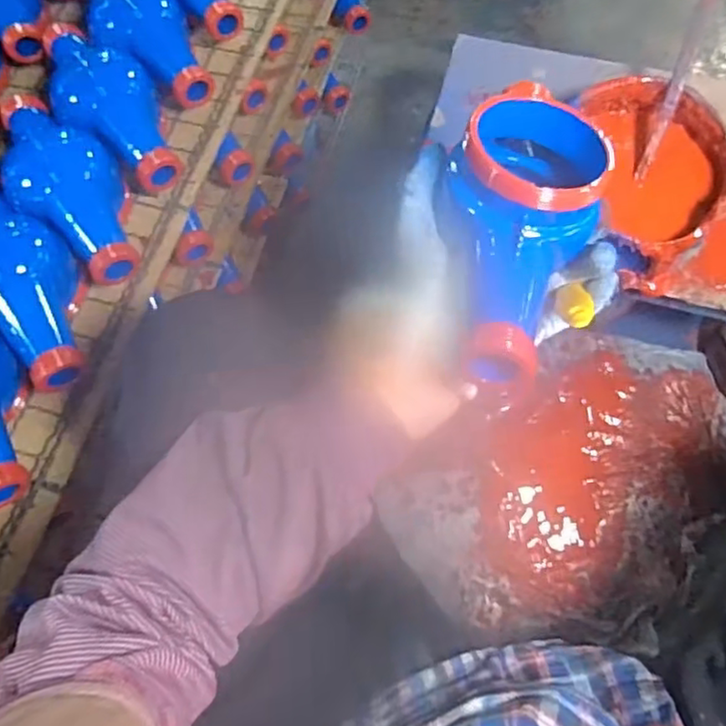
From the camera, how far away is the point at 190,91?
597mm

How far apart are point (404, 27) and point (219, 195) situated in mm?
532

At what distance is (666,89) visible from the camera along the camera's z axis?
0.55 meters

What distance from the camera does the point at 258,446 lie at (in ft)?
1.12

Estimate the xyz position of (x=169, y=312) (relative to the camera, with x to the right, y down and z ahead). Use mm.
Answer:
(-198, -57, 679)

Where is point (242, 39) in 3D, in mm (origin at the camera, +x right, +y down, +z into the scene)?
(-134, -362, 679)

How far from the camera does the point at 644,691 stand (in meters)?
0.47

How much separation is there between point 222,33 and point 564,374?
1.827 feet

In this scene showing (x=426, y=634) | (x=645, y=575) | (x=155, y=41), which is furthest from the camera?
(x=645, y=575)

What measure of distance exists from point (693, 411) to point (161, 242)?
0.63 m

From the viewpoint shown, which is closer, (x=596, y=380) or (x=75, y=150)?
(x=75, y=150)

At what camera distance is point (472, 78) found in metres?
0.66

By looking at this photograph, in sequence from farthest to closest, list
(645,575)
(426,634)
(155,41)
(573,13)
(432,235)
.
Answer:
(573,13) > (645,575) > (155,41) > (426,634) > (432,235)

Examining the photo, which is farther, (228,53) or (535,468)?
(535,468)

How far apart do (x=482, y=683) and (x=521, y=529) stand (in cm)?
31.2

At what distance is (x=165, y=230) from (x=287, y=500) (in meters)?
0.37

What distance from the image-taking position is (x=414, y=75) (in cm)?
100.1

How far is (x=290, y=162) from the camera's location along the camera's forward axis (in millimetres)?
804

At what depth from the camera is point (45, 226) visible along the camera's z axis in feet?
1.84

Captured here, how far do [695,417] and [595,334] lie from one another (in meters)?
0.15

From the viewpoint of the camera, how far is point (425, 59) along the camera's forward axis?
1.01 metres

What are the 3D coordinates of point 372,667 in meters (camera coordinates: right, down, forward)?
(0.010, 0.226, 0.537)

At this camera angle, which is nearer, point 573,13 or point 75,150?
point 75,150
